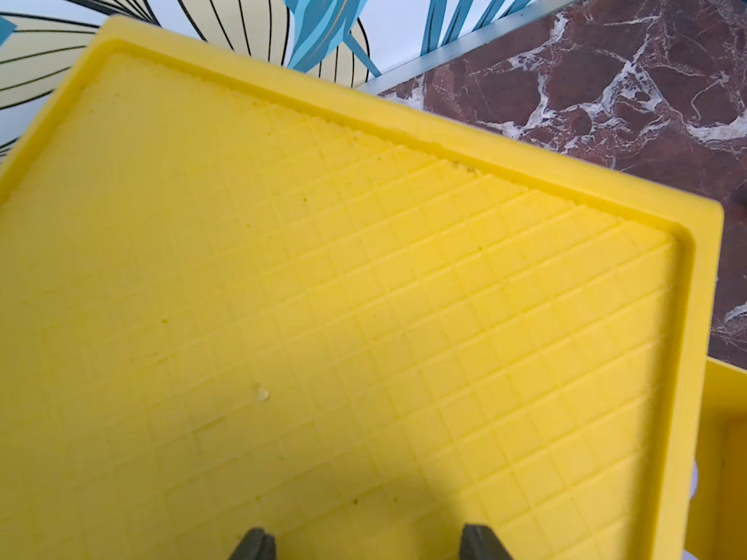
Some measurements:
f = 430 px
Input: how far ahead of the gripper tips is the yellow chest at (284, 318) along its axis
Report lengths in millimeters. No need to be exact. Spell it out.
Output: forty-one millimetres
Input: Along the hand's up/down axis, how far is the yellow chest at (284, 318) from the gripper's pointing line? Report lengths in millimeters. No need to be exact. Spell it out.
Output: up thirty-one millimetres
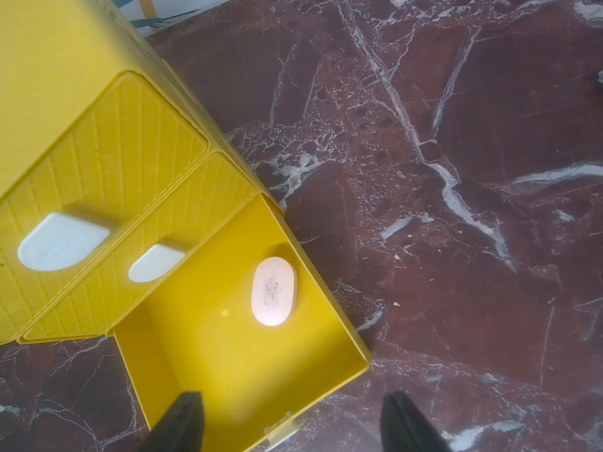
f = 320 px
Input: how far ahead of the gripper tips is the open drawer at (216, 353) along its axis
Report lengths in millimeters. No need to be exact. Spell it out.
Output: one hundred seventy-seven millimetres
